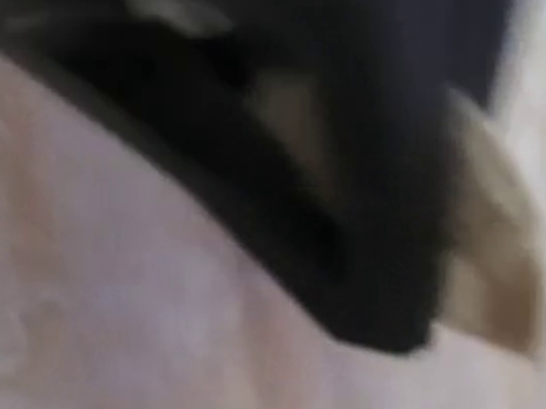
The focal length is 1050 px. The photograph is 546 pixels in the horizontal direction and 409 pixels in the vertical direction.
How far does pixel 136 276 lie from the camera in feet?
0.72

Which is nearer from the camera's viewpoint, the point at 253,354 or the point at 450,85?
the point at 450,85

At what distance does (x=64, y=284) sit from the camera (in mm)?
209

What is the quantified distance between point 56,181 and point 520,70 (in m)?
0.19

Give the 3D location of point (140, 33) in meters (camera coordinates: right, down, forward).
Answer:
(-0.016, -0.021, 0.128)

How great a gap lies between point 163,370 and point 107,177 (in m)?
0.04

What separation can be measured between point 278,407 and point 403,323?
107 mm

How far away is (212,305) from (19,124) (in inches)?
2.27

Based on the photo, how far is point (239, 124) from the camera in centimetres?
13.1

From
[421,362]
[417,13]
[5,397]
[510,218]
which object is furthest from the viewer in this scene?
[421,362]

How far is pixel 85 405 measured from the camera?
0.20 meters

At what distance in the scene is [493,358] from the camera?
282mm

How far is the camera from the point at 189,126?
12.7cm

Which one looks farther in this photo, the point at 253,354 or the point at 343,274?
the point at 253,354

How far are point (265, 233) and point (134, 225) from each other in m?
0.10

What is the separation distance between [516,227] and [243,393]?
119mm

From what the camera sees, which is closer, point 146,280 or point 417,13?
point 417,13

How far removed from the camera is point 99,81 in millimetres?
121

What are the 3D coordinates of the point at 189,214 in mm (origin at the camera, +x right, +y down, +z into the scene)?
(-19, 2, 237)

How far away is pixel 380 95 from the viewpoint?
0.301 ft

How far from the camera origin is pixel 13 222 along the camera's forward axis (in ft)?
0.68

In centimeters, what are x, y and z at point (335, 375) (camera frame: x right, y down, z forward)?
(1.5, 4.0, 24.3)

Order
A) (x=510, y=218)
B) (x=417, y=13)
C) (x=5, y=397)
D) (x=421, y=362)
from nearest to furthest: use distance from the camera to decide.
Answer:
(x=417, y=13) < (x=510, y=218) < (x=5, y=397) < (x=421, y=362)
